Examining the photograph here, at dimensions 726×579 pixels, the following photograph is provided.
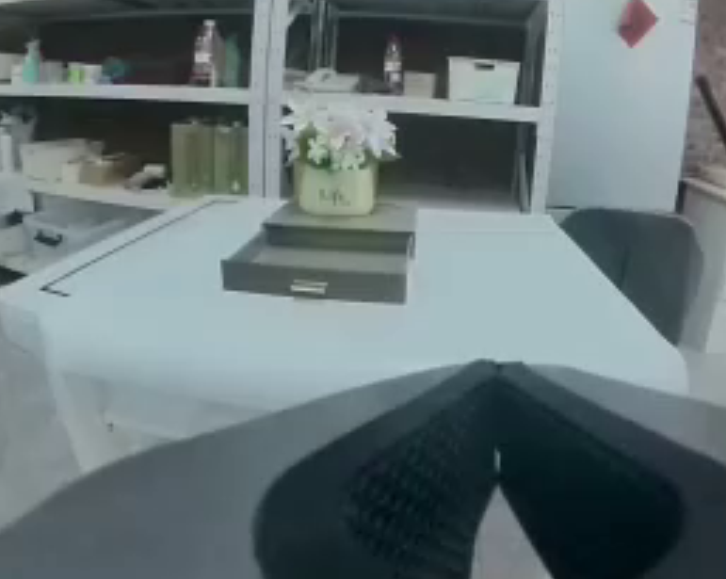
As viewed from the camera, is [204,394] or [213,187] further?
[213,187]

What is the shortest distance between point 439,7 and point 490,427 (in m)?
1.79

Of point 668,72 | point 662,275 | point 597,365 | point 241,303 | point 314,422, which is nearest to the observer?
point 314,422

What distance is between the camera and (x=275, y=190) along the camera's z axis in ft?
5.08

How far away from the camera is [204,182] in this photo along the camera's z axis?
64.22 inches

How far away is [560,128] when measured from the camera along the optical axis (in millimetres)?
1280

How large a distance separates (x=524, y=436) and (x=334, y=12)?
6.849ft

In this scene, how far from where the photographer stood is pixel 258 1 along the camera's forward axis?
126.6 centimetres

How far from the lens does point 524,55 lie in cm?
165.2

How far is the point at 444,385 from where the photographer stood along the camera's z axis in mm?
105

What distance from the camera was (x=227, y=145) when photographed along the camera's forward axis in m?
1.55

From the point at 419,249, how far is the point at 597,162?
99.7 centimetres

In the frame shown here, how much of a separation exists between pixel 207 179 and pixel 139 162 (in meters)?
0.56

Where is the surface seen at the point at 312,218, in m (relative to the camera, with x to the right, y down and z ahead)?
(-0.084, -0.111, 0.700)

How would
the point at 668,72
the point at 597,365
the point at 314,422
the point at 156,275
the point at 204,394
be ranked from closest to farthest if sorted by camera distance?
the point at 314,422 < the point at 597,365 < the point at 204,394 < the point at 156,275 < the point at 668,72

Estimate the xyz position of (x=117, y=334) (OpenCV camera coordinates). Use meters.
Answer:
(-0.263, 0.057, 0.467)

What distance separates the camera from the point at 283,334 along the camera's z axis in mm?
475

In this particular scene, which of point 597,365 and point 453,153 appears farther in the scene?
point 453,153

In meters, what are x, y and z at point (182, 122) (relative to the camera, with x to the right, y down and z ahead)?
(-0.718, -0.595, 1.562)

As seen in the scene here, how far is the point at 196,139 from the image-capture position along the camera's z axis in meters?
1.56

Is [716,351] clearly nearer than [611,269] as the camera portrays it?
No

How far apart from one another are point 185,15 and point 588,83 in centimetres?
201.9

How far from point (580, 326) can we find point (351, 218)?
39.1cm
